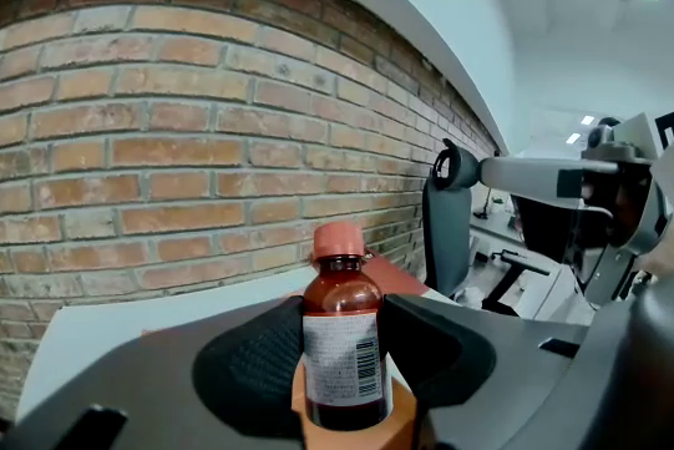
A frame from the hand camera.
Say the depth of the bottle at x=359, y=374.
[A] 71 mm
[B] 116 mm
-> [A]
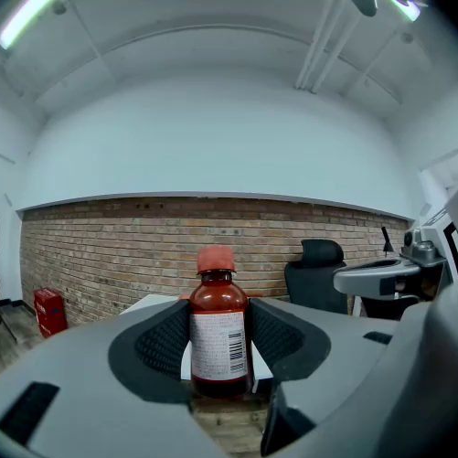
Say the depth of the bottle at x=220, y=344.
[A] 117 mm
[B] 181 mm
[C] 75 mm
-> [C]
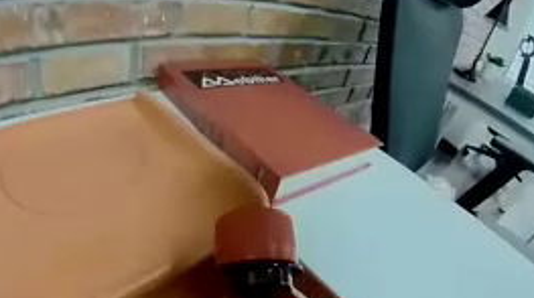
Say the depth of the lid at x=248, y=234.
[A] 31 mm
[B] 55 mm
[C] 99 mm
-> [C]
